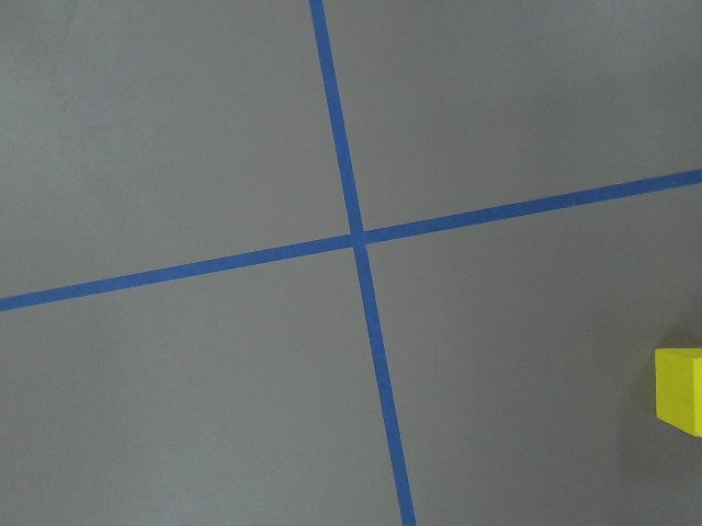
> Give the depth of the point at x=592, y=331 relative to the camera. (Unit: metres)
Maybe 0.370 meters.
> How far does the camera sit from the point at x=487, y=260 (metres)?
0.378 meters from the camera.
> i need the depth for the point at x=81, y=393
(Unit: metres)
0.403 meters from the camera.
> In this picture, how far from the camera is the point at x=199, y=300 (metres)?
Approximately 0.396 meters.
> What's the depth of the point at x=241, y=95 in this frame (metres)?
Looks like 0.394 meters.
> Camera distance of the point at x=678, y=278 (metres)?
Maybe 0.366 meters.
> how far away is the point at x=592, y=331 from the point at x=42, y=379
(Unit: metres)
Best guess: 0.426 meters.
